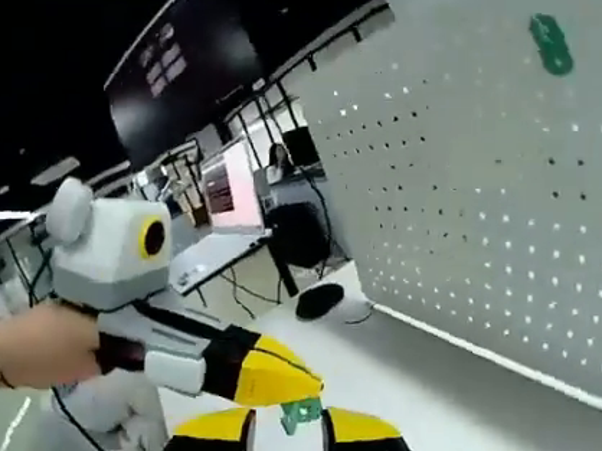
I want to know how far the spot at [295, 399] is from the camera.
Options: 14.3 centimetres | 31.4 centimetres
14.3 centimetres
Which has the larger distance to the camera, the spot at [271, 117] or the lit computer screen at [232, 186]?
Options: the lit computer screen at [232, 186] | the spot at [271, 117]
the spot at [271, 117]
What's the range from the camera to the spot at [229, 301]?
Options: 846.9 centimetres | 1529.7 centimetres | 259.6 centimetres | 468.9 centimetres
259.6 centimetres
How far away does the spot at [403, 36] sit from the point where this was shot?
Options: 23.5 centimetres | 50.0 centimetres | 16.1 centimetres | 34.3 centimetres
23.5 centimetres
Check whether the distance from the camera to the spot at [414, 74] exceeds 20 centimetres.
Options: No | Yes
Yes
